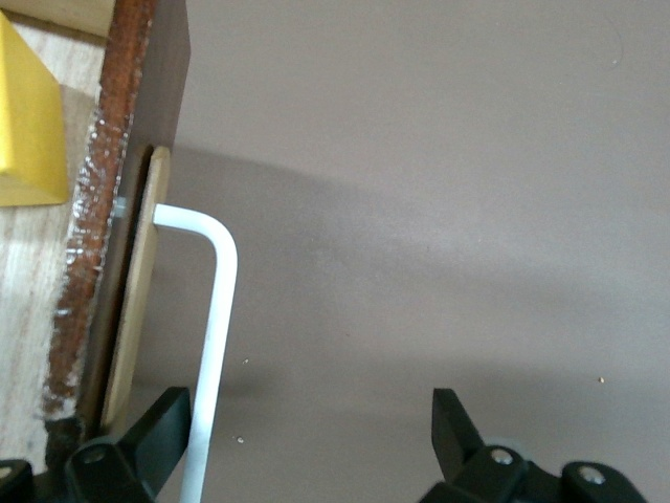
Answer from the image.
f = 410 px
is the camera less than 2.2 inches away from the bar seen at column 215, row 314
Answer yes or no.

no

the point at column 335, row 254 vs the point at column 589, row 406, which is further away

point at column 589, row 406

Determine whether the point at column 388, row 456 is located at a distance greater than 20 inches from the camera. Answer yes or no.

no

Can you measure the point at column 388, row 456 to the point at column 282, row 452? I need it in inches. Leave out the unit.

3.2

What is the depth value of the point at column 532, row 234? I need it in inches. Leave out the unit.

13.8

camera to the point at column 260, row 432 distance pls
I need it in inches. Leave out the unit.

11.2

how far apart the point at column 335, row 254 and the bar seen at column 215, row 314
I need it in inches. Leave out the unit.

7.0

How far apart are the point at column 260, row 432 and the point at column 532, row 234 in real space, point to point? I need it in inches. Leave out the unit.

10.8

